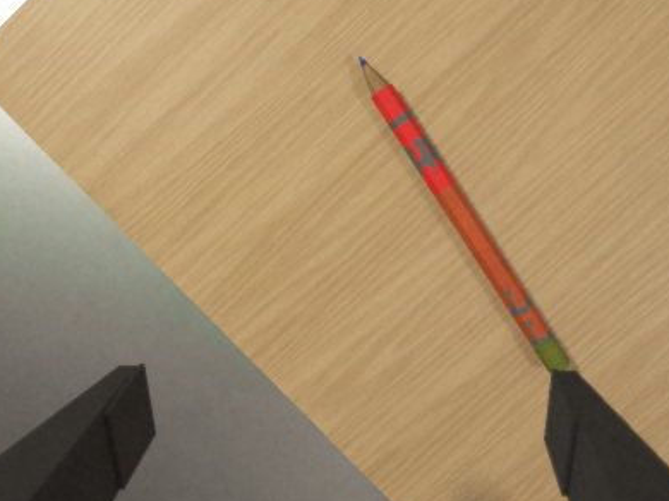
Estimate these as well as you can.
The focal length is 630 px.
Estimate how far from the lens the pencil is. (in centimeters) 20.2
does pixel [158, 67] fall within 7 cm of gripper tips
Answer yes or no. no
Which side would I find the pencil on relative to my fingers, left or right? right
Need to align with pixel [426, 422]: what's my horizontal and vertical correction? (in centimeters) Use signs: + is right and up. (1.8, -6.7)
